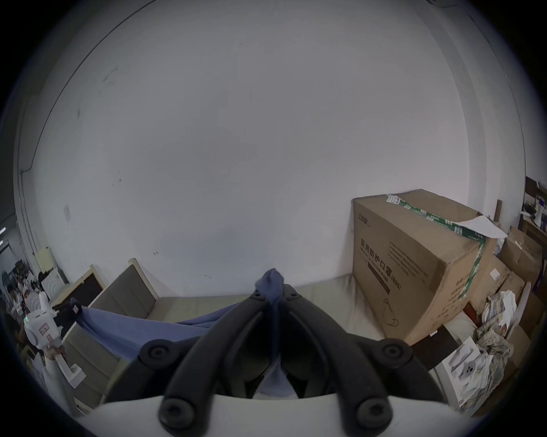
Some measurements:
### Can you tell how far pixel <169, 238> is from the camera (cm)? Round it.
Somewhere near 86 centimeters.

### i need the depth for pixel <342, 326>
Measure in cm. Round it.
It's roughly 62 centimeters from the lens.

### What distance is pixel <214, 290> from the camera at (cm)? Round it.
Around 100 centimeters.

